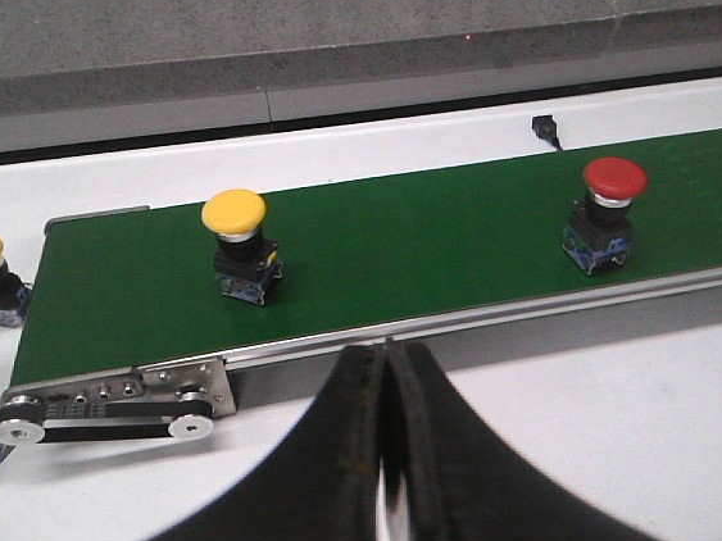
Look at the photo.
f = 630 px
Give me the range from the camera to the red button at x=604, y=213. Answer in centimeters. Roughly is fine. Tell me briefly.
It's about 40 cm away.
How far from the camera would you say the yellow button at x=241, y=244 is in centimeters? Roughly is fine. Tell me briefly.
Approximately 39 cm.
Estimate how far the yellow button at x=241, y=244 lies from the red button at x=604, y=213 in the physical scene. Answer in centimeters. Roughly is fine. Tell me briefly.
It's about 23 cm.
Give me the range from the camera to the belt at x=391, y=251. Answer in centimeters. Roughly is fine. Tell me briefly.
About 45 cm.
Which is closer: the roller bracket at x=110, y=404, the spot at pixel x=336, y=89? Tell me briefly.
That's the roller bracket at x=110, y=404.
Which is nearest the camera out of the spot at pixel x=514, y=282 and the spot at pixel x=682, y=159? Tell me briefly.
The spot at pixel x=514, y=282 is closest.
